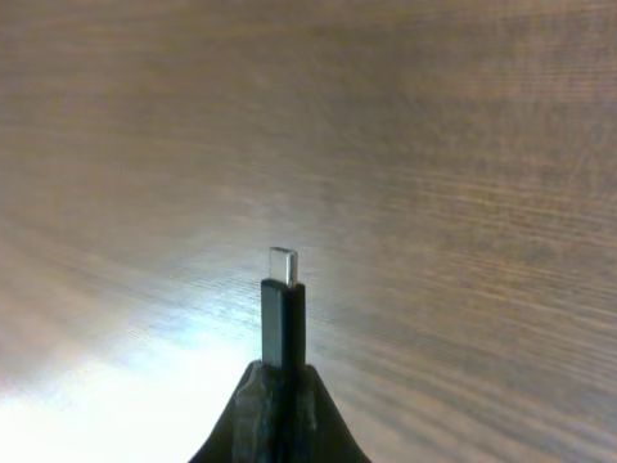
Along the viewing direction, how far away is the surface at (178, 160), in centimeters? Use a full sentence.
The distance from the camera to the surface at (178, 160) is 23.5 cm.
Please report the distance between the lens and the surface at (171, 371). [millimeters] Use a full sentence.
From the lens, the surface at (171, 371) is about 264 mm away.
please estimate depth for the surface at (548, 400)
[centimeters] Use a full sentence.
From the lens, the surface at (548, 400) is about 14.5 cm away.
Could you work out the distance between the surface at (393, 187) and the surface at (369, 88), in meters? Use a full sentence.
As the crow flies, the surface at (393, 187) to the surface at (369, 88) is 0.041 m.
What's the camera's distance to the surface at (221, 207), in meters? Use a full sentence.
The surface at (221, 207) sits 0.221 m from the camera.
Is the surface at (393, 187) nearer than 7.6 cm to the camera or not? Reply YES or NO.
NO
